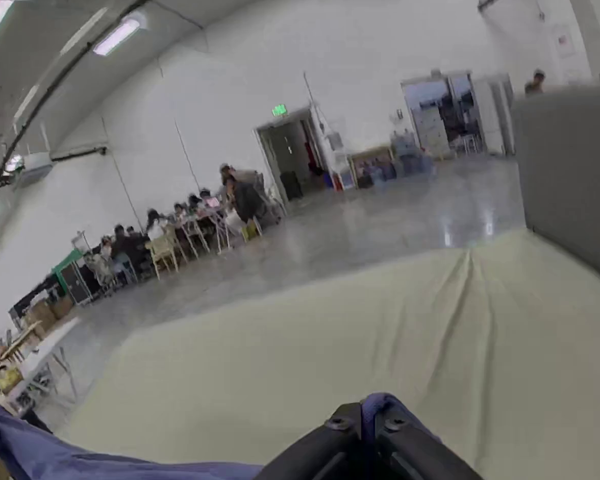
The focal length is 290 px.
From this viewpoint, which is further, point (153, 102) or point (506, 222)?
point (153, 102)

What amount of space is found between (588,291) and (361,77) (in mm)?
6573

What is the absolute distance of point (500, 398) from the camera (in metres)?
0.35

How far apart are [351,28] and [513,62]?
152.78 inches

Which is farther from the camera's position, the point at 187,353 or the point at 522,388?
the point at 187,353

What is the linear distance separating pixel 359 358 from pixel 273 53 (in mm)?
7117

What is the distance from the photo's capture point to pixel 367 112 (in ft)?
19.76

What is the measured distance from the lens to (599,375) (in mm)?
263

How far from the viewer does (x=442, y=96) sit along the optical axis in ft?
19.07

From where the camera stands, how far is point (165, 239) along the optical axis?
499.4cm

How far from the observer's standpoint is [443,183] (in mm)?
4154

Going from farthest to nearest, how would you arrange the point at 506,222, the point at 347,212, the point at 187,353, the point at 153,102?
the point at 153,102, the point at 347,212, the point at 506,222, the point at 187,353

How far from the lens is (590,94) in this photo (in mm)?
353

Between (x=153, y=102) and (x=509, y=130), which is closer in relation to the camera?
(x=509, y=130)

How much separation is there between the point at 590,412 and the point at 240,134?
730.2 cm

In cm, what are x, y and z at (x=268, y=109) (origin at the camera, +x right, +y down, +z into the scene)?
(-82.8, -301.2, 640.9)

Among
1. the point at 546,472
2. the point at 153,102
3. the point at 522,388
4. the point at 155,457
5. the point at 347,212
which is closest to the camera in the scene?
the point at 546,472

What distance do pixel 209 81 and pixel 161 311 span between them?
5.69m

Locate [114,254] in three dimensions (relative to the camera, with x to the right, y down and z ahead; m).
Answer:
(-3.738, 0.150, 5.133)

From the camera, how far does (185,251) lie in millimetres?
5594

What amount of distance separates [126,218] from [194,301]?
256.22 inches

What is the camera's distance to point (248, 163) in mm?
6884

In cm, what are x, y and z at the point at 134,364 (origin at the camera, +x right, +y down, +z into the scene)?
(-73.7, 48.8, 105.7)
